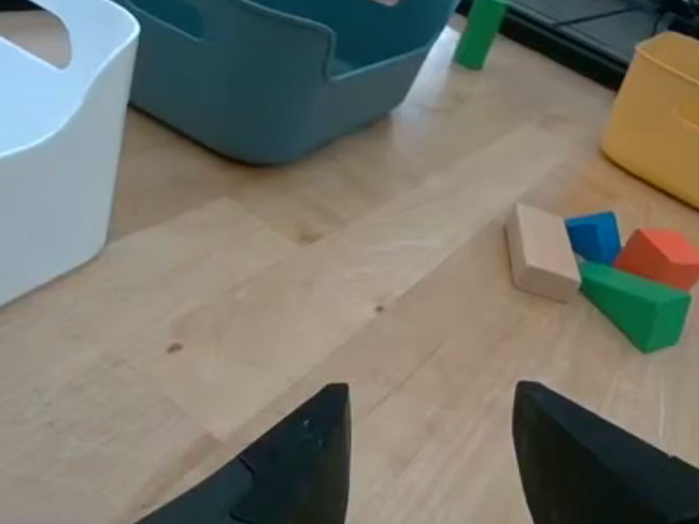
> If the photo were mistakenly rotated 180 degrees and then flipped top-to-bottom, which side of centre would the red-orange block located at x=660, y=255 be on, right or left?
Left.
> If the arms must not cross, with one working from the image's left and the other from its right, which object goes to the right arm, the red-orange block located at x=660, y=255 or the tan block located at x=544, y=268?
The red-orange block.
